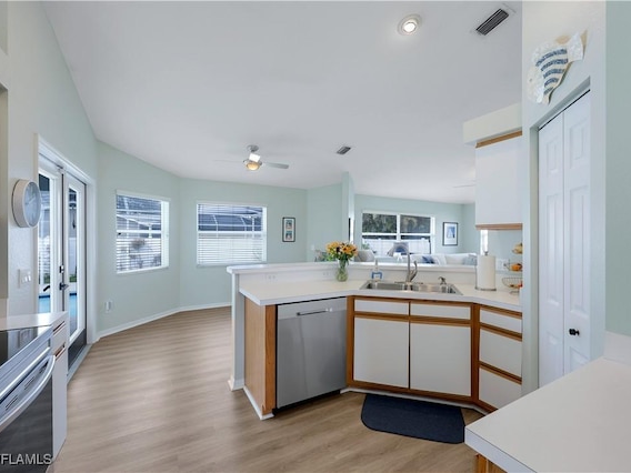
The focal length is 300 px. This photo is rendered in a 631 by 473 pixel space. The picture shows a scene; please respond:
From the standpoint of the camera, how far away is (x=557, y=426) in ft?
2.14

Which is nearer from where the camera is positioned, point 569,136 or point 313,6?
point 569,136

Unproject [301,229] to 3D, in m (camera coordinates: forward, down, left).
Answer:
(6.80, -0.16, 0.30)

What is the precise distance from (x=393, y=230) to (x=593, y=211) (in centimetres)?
669

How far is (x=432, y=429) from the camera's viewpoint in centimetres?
202

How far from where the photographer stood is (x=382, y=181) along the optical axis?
603 centimetres

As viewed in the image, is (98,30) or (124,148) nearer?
(98,30)

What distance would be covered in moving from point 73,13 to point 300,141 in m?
2.42

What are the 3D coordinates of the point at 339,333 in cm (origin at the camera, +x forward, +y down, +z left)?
(247, 81, -21)

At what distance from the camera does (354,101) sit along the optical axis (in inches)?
123

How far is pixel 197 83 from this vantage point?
2821 millimetres

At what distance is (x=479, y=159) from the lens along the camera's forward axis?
7.75 ft

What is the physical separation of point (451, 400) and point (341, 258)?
153 cm

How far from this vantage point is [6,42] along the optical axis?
185 centimetres

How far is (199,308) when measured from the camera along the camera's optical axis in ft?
18.3

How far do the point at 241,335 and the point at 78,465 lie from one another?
122cm

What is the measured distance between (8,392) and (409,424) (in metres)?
2.15

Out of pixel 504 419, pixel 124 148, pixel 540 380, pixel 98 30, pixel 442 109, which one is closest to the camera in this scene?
pixel 504 419

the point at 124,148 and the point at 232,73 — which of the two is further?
the point at 124,148

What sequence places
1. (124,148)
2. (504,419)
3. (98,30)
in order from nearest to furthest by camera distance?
(504,419)
(98,30)
(124,148)

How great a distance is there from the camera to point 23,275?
2.05 m

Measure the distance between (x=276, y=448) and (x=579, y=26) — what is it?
2.83 m

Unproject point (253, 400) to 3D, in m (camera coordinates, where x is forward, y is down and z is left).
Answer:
(2.40, 1.31, 0.48)
